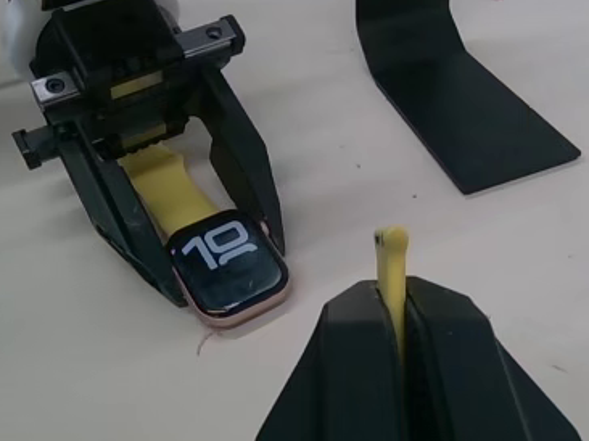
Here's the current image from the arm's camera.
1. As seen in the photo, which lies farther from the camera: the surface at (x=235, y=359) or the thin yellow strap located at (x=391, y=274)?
The surface at (x=235, y=359).
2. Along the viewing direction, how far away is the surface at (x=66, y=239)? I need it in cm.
Roughly 24.5 cm.
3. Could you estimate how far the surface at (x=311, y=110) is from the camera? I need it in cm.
Roughly 29.4 cm.
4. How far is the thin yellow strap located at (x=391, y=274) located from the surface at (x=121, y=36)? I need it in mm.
Roughly 163 mm.
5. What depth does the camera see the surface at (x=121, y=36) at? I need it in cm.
Roughly 21.6 cm.
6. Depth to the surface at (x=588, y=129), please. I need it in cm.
Roughly 26.8 cm.
